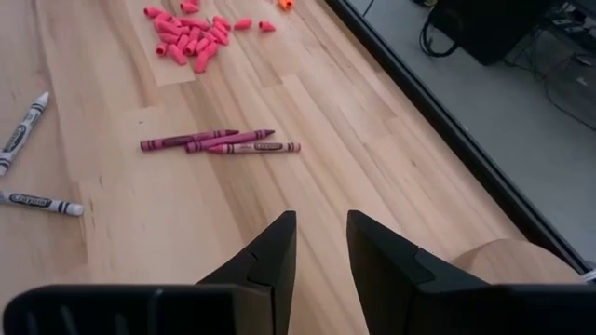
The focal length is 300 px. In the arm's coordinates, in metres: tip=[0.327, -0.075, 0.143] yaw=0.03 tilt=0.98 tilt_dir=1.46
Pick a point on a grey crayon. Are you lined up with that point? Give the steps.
Grey crayon: pixel (25, 126)
Where the gripper would land if it went straight down: (271, 303)
Gap right in the picture: about -0.221 m
Gap up in the picture: about 0.131 m
Picture right, in the arm's axes = (cos(yaw), sin(yaw)) = (cos(0.03), sin(0.03)) = (1.000, 0.030)
Picture up, in the arm's axes = (-sin(yaw), cos(yaw)) = (-0.030, 1.000)
Move = gap right * picture right + gap up * picture up = -0.221 * (1.000, 0.030) + 0.131 * (-0.030, 1.000) = (-0.225, 0.124) m
Target = tip + move = (0.327, -0.075) + (-0.225, 0.124) = (0.102, 0.049) m
Distance to move = sqrt((-0.225)^2 + 0.124^2) = 0.257 m
Lined up (within 0.02 m)? 0.257 >= 0.02, so no
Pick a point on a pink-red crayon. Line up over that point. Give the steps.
Pink-red crayon: pixel (154, 144)
Where the gripper would land if it went straight down: (271, 303)
Gap right in the picture: about -0.115 m
Gap up in the picture: about 0.129 m
Picture right, in the arm's axes = (cos(yaw), sin(yaw)) = (cos(0.03), sin(0.03)) = (1.000, 0.030)
Picture up, in the arm's axes = (-sin(yaw), cos(yaw)) = (-0.030, 1.000)
Move = gap right * picture right + gap up * picture up = -0.115 * (1.000, 0.030) + 0.129 * (-0.030, 1.000) = (-0.119, 0.126) m
Target = tip + move = (0.327, -0.075) + (-0.119, 0.126) = (0.208, 0.051) m
Distance to move = sqrt((-0.119)^2 + 0.126^2) = 0.173 m
Lined up already (within 0.02 m)? 0.173 >= 0.02, so no
